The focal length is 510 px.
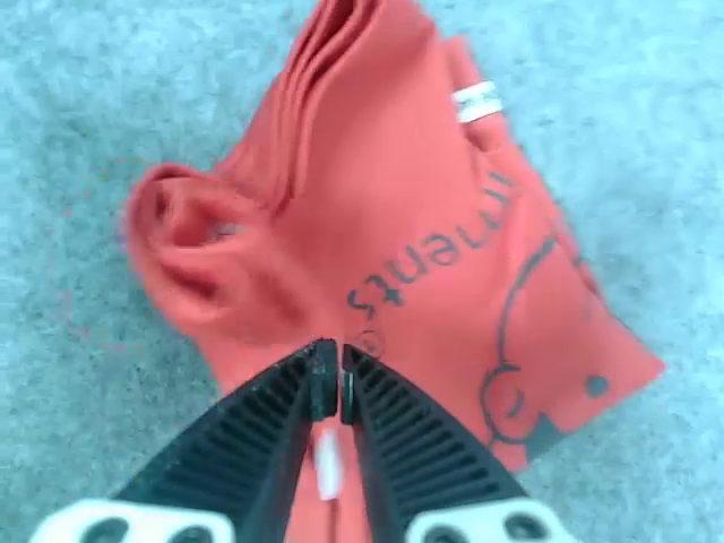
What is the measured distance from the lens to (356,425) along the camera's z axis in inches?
4.28

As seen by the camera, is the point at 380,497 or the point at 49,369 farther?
the point at 49,369

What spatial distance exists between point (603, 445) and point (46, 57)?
9.87 inches

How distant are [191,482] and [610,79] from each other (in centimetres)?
18.9

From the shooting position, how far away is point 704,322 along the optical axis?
8.24 inches

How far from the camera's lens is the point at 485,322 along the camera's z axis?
0.586 ft

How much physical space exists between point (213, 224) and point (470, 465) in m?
0.106

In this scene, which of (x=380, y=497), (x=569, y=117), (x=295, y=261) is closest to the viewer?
(x=380, y=497)

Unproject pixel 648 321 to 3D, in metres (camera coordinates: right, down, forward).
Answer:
(0.111, 0.020, 0.206)

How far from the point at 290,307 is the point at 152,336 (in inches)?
2.27

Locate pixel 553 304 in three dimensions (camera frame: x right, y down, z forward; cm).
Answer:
(6.3, 1.1, 17.9)

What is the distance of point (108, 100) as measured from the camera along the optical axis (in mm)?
169

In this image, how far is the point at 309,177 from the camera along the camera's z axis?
16.6 centimetres

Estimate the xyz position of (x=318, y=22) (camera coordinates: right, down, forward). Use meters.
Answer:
(-0.017, -0.079, 0.163)

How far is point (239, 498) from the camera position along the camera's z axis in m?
0.080

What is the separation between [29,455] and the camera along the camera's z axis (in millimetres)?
185

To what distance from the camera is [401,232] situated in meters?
0.174

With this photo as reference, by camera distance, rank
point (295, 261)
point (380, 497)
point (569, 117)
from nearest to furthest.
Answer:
point (380, 497), point (295, 261), point (569, 117)

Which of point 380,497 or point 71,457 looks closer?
point 380,497

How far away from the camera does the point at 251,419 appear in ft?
0.318

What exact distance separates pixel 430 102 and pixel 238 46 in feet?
0.218

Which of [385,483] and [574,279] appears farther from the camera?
[574,279]

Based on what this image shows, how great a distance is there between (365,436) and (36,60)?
6.33 inches
